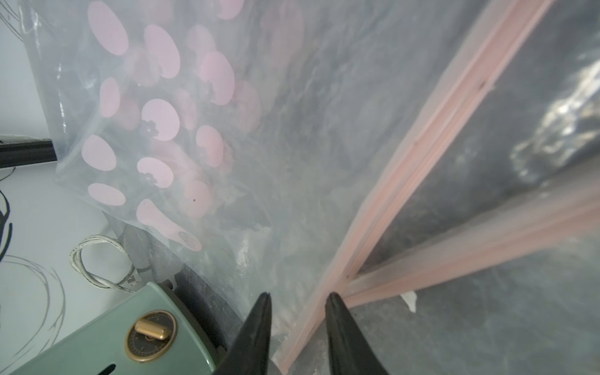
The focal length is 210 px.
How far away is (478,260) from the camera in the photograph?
74 millimetres

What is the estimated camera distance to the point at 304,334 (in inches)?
5.30

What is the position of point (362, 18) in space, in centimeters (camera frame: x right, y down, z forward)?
(2.1, -5.4, 7.2)

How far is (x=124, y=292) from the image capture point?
1.215 ft

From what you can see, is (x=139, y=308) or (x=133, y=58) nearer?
(x=133, y=58)

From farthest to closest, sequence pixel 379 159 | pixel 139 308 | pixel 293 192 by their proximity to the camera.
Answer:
pixel 139 308, pixel 293 192, pixel 379 159

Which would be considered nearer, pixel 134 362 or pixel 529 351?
pixel 529 351

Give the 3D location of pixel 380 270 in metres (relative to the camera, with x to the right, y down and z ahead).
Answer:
(0.036, 0.035, 0.096)

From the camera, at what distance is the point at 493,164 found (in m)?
0.065

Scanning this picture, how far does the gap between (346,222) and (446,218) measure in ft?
0.127

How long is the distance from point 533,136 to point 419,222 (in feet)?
0.127

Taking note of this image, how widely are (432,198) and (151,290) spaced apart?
27.2 cm

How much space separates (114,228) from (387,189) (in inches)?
17.49

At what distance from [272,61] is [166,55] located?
0.081 metres

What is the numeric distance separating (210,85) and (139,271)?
348 mm

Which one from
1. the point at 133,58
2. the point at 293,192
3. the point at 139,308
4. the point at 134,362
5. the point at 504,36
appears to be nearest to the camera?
the point at 504,36

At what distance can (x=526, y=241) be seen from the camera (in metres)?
0.065

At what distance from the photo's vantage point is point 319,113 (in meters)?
0.091

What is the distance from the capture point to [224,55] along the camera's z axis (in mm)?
108

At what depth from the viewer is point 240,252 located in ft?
0.506

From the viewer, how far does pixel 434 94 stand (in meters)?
0.068

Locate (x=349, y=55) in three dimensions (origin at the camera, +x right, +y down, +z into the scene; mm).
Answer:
(18, -45, 78)

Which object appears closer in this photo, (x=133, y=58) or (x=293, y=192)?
(x=293, y=192)
